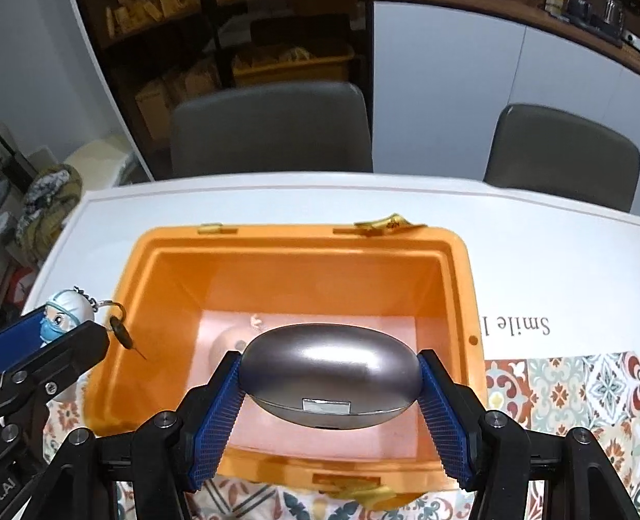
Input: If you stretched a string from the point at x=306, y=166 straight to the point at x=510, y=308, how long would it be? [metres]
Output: 0.414 metres
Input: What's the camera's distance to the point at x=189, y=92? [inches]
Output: 37.1 inches
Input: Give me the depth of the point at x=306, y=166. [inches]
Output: 22.3 inches
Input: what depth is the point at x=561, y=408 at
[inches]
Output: 10.5 inches
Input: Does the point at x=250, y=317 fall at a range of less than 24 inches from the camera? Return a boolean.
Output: true
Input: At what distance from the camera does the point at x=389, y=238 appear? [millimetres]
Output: 248 millimetres
